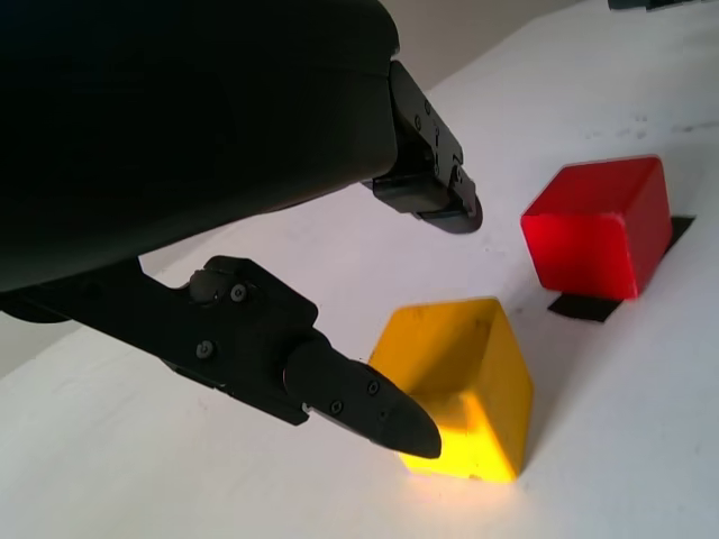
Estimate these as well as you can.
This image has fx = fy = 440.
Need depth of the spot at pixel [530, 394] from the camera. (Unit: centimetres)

Its depth is about 17.7 centimetres.

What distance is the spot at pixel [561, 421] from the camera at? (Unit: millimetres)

171 millimetres or so.

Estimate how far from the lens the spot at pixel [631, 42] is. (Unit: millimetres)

456 millimetres, roughly.

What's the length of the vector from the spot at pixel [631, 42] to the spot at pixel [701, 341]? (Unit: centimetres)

I get 42.4 centimetres.

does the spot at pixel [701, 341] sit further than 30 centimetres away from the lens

no

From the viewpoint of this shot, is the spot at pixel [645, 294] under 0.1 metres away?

no

